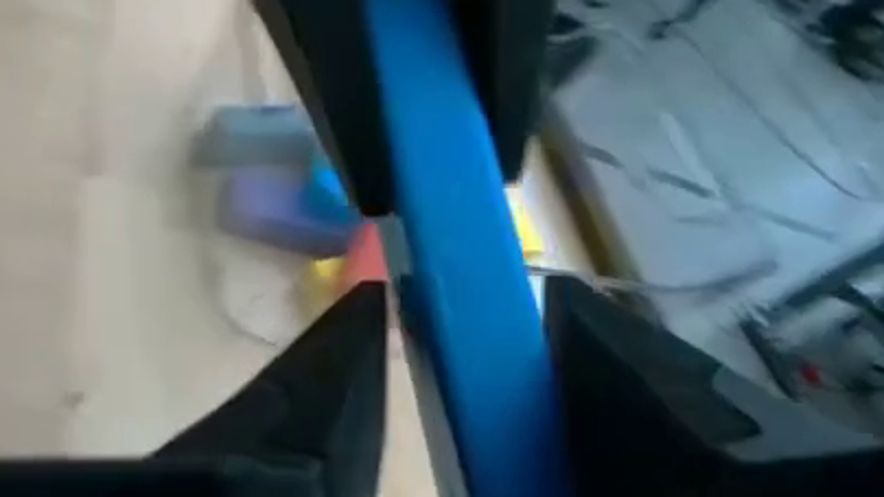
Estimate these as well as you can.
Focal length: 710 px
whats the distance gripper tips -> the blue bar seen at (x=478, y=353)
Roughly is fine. 2cm
